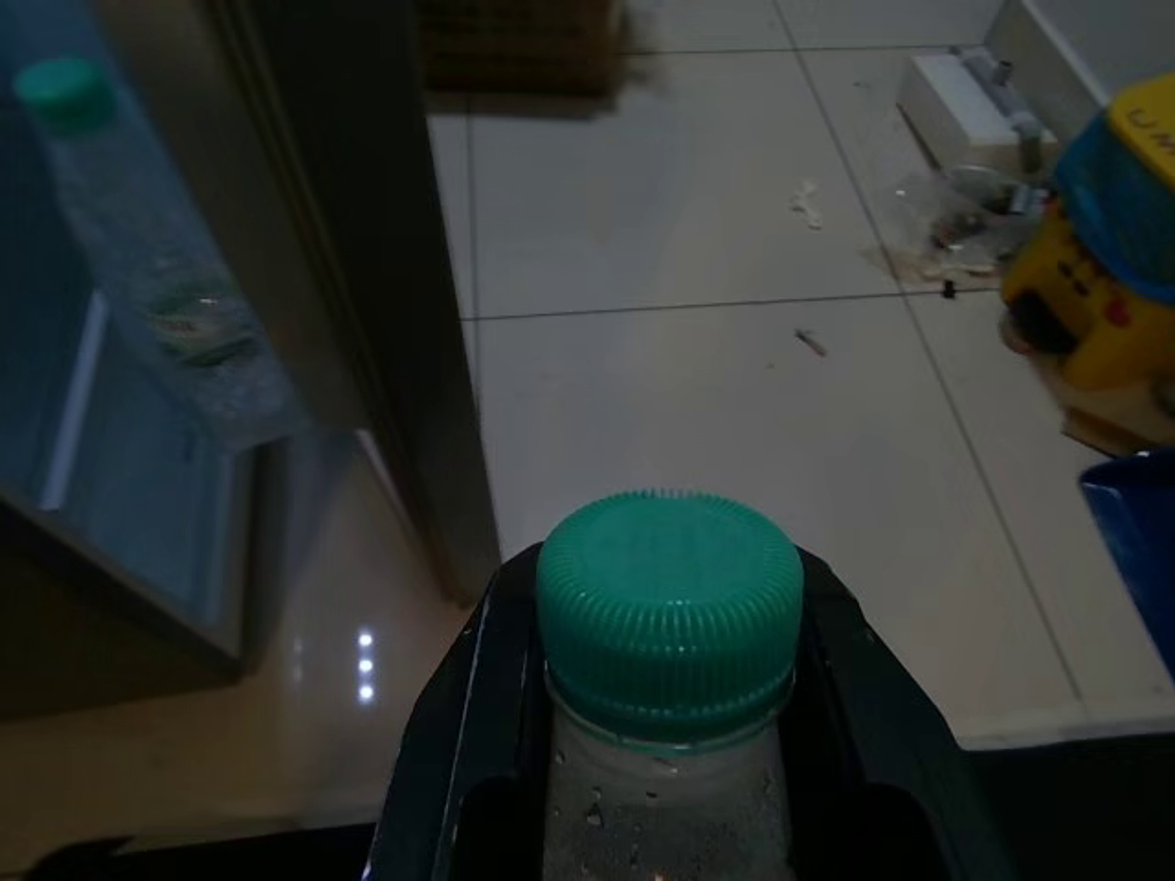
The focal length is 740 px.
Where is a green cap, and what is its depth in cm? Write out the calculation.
Location: (671, 591)
Edges: (538, 610), (798, 623)
Apparent span = sqrt((798 - 538)^2 + (623 - 610)^2) = 260 px
Real span ≈ 2.4 cm
Depth = focal length * real span / apparent span = 740 * 2.4 / 260 = 6.8 cm
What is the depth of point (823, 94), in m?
1.020
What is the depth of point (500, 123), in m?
0.976
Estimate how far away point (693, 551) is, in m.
0.069
